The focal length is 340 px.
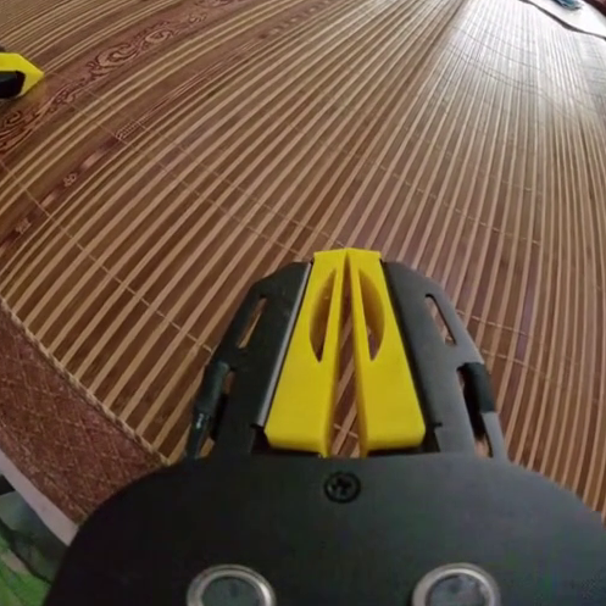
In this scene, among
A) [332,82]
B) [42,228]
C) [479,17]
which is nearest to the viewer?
[42,228]

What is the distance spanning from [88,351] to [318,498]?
0.583 feet

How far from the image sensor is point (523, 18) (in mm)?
470

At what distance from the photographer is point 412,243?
0.23 m

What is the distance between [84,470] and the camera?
6.31 inches

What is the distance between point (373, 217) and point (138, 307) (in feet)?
0.54

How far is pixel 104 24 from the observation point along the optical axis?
0.28 m

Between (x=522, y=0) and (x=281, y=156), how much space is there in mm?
922

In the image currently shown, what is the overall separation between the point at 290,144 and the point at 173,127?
97 mm

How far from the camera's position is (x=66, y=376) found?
0.17 meters

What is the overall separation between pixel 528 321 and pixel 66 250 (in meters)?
0.32

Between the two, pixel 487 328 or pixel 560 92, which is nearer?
pixel 487 328

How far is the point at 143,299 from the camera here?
0.20 m

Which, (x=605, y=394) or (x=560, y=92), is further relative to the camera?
(x=560, y=92)

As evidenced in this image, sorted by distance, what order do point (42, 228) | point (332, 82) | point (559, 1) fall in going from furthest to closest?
point (559, 1), point (332, 82), point (42, 228)

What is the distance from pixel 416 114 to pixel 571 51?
58.2 cm

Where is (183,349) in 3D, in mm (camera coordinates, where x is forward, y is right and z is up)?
(190, -66, -28)

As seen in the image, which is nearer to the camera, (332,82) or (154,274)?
(154,274)

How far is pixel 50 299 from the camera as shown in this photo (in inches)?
7.28

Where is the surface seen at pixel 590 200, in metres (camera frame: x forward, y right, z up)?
(0.278, 0.309, 0.092)

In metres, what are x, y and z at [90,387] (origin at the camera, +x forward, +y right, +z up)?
(0.175, -0.117, -0.052)

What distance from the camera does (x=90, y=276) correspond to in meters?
0.19

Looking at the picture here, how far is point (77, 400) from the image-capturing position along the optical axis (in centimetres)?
17.1
